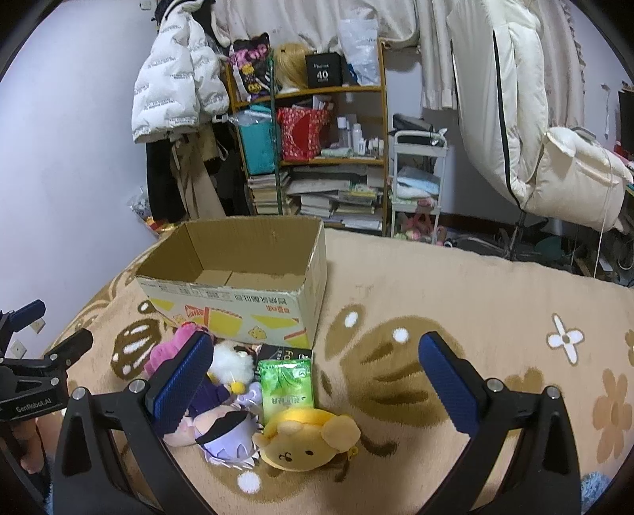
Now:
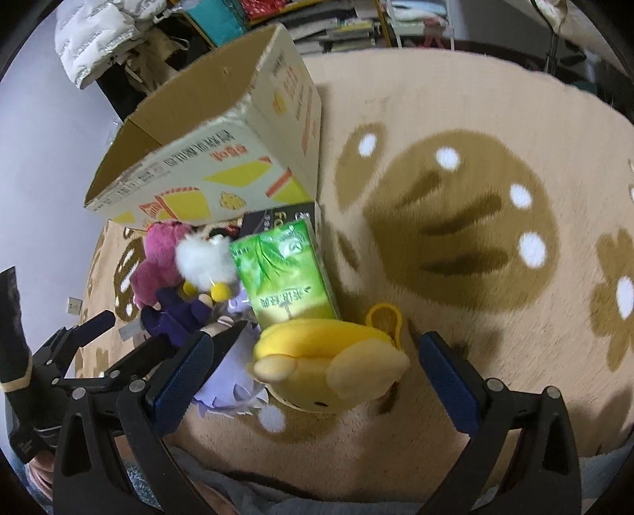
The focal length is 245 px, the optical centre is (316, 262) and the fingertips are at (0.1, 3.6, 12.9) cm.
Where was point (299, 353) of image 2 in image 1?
[305, 421]
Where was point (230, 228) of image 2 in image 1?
[249, 349]
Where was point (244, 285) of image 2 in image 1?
[262, 387]
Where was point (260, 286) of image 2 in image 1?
[274, 390]
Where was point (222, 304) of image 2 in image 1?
[235, 396]
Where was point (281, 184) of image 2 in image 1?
[296, 334]
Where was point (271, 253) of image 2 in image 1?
[287, 373]
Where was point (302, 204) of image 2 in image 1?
[304, 349]
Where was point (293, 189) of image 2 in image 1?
[302, 340]
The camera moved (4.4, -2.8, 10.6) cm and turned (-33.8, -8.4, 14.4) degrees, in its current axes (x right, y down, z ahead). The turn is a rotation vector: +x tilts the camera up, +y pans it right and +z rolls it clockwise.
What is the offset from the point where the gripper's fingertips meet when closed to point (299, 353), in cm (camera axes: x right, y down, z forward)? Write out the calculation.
Same point in image 1: (305, 421)
Lens distortion: too large to triangulate
Depth by eye ≈ 9.4 cm
Right of the camera ≈ -0.7 cm
Down from the camera ≈ 3.7 cm
From the fingertips = (right, down, depth) - fingertips = (-0.7, 3.7, 9.4) - (0.1, 3.6, 12.9) = (-0.8, 0.1, -3.5) cm
Between the fingers? maybe
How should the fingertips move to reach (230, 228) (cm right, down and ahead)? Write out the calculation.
Same point in image 1: (249, 349)
Lens distortion: small
With the camera's turn undone = (249, 349) rotated by (33.8, 8.4, -14.4) degrees = (293, 209)
Parallax in x = 293 - 230 = 63 px
Pixels from centre = 293 - 316 = -23 px
Depth = (focal length * move right - pixels from centre * move ahead) / parallax = (245 * 4.4 - (-23) * 10.6) / 63 = (1078 - (-243.8)) / 63 = 1321.8 / 63 = 21.0 cm
Right of the camera ≈ -7.7 cm
Down from the camera ≈ -3.1 cm
From the fingertips = (right, down, depth) - fingertips = (-7.7, -3.1, 21.0) - (0.1, 3.6, 12.9) = (-7.8, -6.7, 8.1) cm
Between the fingers? no
